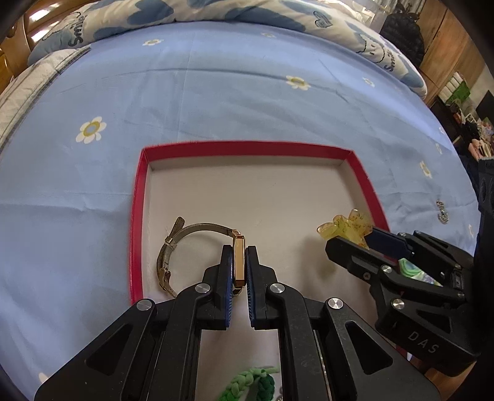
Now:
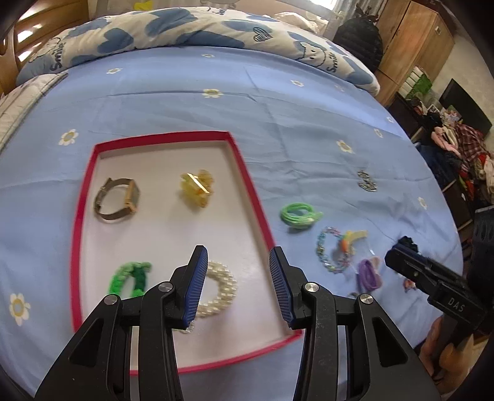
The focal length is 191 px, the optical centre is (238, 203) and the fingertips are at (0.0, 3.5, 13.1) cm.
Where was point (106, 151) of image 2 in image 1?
[162, 160]
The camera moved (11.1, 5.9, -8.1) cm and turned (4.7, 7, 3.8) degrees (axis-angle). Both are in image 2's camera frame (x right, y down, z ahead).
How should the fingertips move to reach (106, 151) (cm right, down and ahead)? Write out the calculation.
In image 1: (162, 160)
Lens distortion: too large to triangulate
Depth ≈ 22.9 cm
Right of the camera ≈ -19.9 cm
Down from the camera ≈ -7.8 cm
From the fingertips = (right, down, depth) − fingertips = (-19.9, -7.8, 22.9) − (0.0, 3.5, 13.1) = (-19.9, -11.3, 9.8) cm
Between the fingers? no
